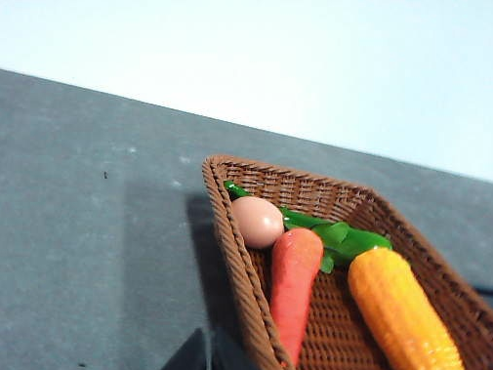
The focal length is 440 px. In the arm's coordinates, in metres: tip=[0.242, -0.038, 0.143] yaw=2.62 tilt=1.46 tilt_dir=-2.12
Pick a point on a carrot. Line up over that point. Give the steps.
Carrot: at (295, 286)
Where the gripper would land: below the image
Error right in the image ≈ 0.083 m
Error up in the image ≈ 0.170 m
Image right, in the arm's axes = (cos(yaw), sin(yaw)) = (cos(2.62), sin(2.62)) = (-0.867, 0.498)
Image up, in the arm's axes = (-sin(yaw), cos(yaw)) = (-0.498, -0.867)
Move = error right · image right + error up · image up = 0.083 · (-0.867, 0.498) + 0.170 · (-0.498, -0.867) = (-0.157, -0.106) m
Target = tip + move = (0.242, -0.038) + (-0.157, -0.106) = (0.085, -0.144) m
Length of the move = √((-0.157)² + (-0.106)²) = 0.189 m
Already lined up (within 0.02 m)? 0.189 ≥ 0.02, so no
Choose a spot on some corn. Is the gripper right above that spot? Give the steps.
Corn: at (406, 326)
Where the gripper would land: below the image
Error right in the image ≈ 0.159 m
Error up in the image ≈ 0.148 m
Image right, in the arm's axes = (cos(yaw), sin(yaw)) = (cos(2.62), sin(2.62)) = (-0.867, 0.498)
Image up, in the arm's axes = (-sin(yaw), cos(yaw)) = (-0.498, -0.867)
Move = error right · image right + error up · image up = 0.159 · (-0.867, 0.498) + 0.148 · (-0.498, -0.867) = (-0.212, -0.049) m
Target = tip + move = (0.242, -0.038) + (-0.212, -0.049) = (0.030, -0.087) m
Length of the move = √((-0.212)² + (-0.049)²) = 0.218 m
Lined up (within 0.02 m)? 0.218 ≥ 0.02, so no
